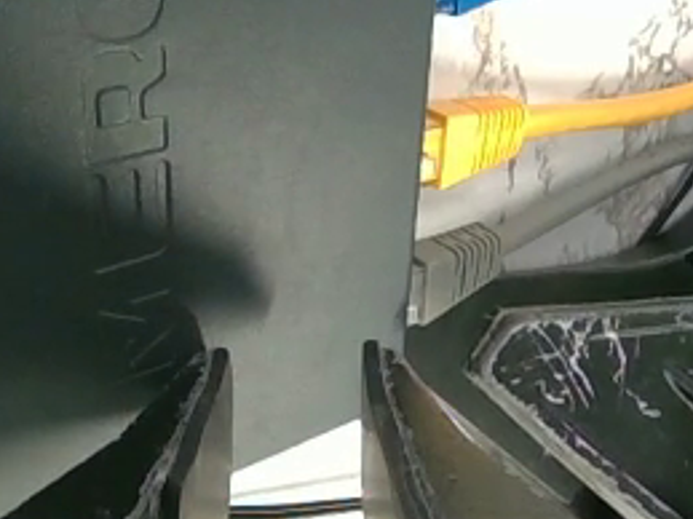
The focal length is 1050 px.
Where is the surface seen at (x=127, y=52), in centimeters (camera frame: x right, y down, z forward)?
(-2.5, -2.4, 12.0)

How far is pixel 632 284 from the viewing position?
0.231 metres

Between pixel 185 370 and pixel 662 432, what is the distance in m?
0.092

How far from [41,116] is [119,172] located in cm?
1.3

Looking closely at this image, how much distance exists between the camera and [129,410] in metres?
0.143

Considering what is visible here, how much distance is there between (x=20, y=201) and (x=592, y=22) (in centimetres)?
13.7

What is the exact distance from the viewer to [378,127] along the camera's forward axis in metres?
0.151

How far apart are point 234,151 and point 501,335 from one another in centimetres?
6.0

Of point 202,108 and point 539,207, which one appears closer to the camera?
point 202,108

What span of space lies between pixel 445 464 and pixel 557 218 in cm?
14.1

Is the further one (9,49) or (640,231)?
(640,231)

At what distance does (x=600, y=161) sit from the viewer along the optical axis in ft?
0.787

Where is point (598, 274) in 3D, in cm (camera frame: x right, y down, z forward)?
(5.4, 0.3, 23.0)

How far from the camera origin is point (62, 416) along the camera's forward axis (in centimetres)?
13.7

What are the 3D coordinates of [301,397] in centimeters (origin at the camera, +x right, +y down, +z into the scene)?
(-0.7, 2.1, 16.4)

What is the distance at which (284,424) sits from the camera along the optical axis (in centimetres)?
16.4

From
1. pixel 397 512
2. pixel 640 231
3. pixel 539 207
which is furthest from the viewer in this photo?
pixel 640 231

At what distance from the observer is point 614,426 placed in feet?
0.590

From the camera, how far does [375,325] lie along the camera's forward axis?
0.552 feet

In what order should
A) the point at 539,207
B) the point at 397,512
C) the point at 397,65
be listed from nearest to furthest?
the point at 397,512 → the point at 397,65 → the point at 539,207

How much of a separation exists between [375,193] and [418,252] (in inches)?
1.38

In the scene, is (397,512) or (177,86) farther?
(177,86)

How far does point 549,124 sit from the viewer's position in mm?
205
